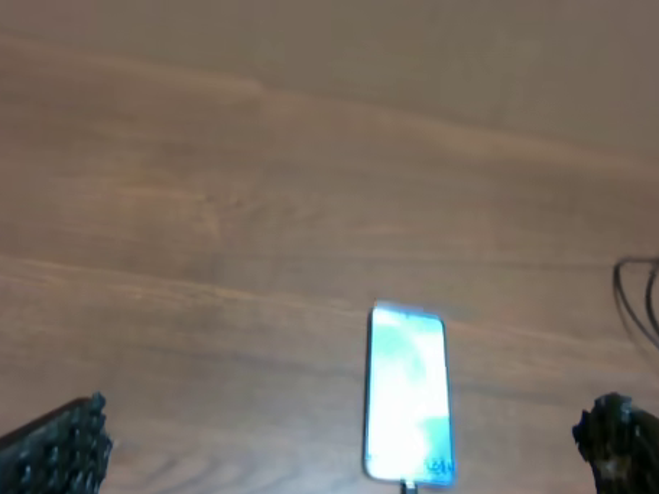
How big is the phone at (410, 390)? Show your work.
Physical size ≈ 16.3 cm
Endpoints: (410, 308), (410, 481)
Size in the image = 481 - 308 = 173 px
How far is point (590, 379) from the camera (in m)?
0.474
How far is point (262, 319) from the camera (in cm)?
44.2
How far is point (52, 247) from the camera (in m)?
0.445
